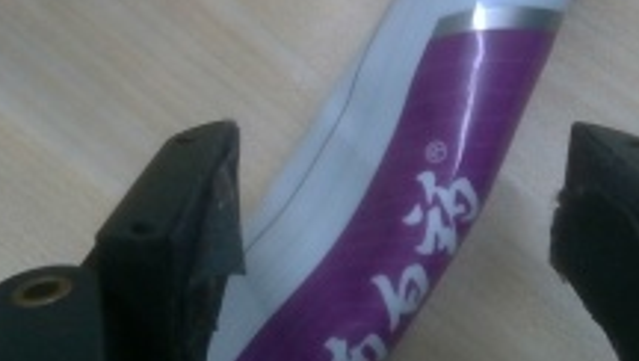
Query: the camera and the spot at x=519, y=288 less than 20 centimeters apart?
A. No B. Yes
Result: B.
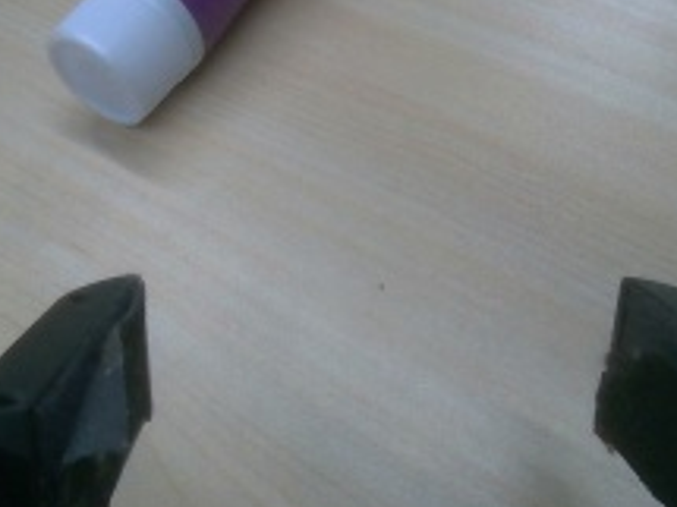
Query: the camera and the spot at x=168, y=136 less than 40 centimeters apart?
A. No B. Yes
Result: B.
